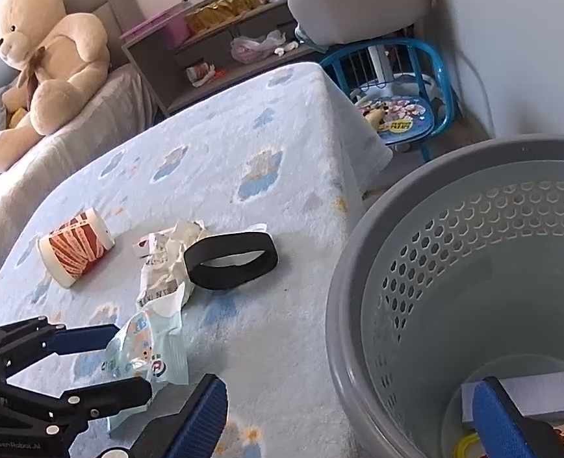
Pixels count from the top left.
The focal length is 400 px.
Which lies at the greater depth: the point at 312,219 or the point at 178,386? The point at 312,219
Compare the depth of the point at 384,147 and the point at 104,405. Which is farther? The point at 384,147
How far from the camera would you say the point at 530,358 is? Around 34.9 cm
How far into the scene is the point at 265,321, counting from the camera? Around 25.8 cm
